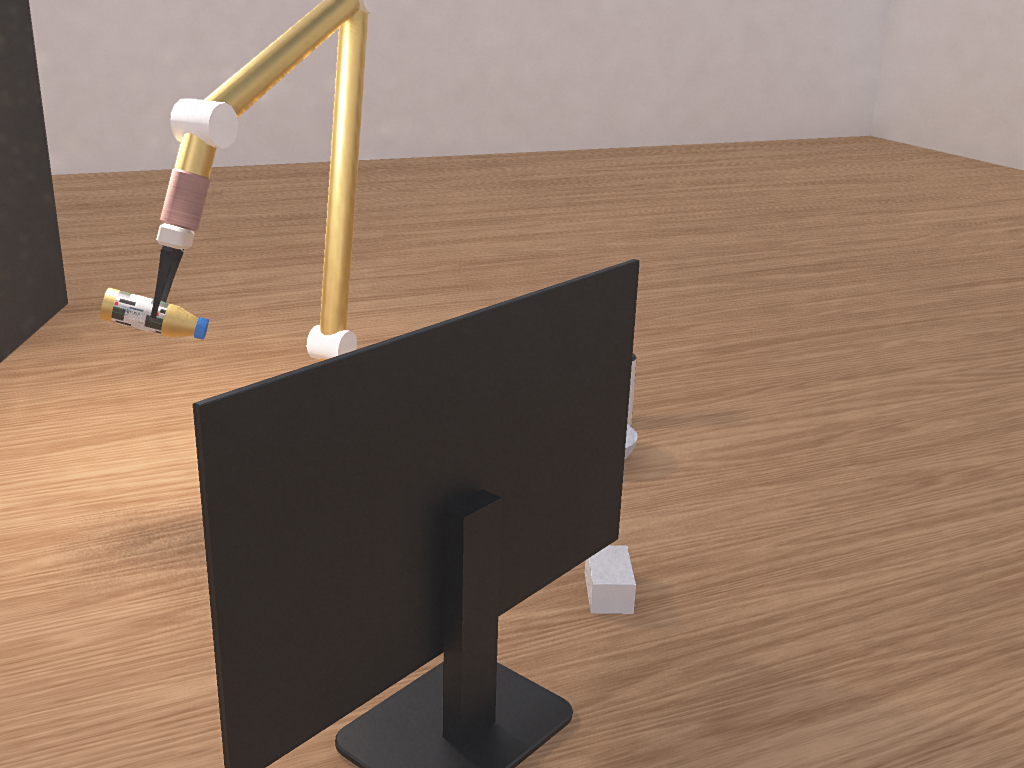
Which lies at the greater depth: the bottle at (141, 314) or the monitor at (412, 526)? The bottle.
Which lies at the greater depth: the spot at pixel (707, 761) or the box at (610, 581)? The box at (610, 581).
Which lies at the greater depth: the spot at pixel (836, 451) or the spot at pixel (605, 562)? The spot at pixel (836, 451).
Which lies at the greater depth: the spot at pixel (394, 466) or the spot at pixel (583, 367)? The spot at pixel (583, 367).
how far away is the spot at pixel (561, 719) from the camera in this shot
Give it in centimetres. Around 115.3 cm.
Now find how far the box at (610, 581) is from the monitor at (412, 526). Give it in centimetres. Around 43.1 cm.
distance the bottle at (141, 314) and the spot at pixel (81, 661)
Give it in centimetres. Around 47.7 cm.
